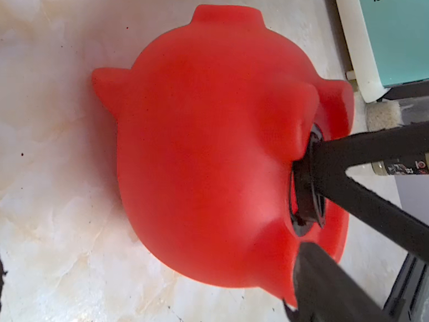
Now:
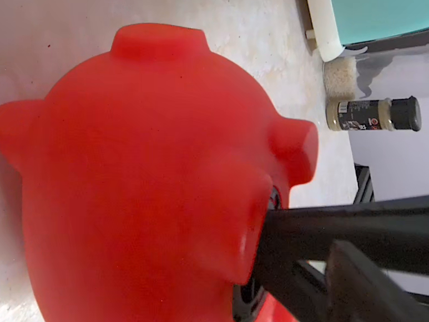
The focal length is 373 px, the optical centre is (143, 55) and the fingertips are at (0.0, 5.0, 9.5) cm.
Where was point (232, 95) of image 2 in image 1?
[284, 49]
